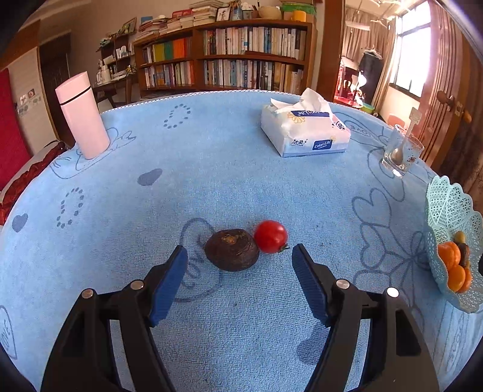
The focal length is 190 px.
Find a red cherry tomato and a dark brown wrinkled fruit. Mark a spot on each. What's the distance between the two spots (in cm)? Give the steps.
Red cherry tomato: pixel (270, 237), depth ≈ 14.8 cm
Dark brown wrinkled fruit: pixel (232, 251), depth ≈ 13.6 cm
Gap across the image ≈ 3.2 cm
Depth gap = 14.8 - 13.6 = 1.2 cm
Distance = √(gap across the image² + depth gap²) = √(3.2² + 1.2²) = 3.4 cm
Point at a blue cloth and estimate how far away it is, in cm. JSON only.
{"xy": [190, 166], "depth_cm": 22.9}
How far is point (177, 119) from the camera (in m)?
0.310
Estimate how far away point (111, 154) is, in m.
0.256
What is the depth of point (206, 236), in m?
0.168
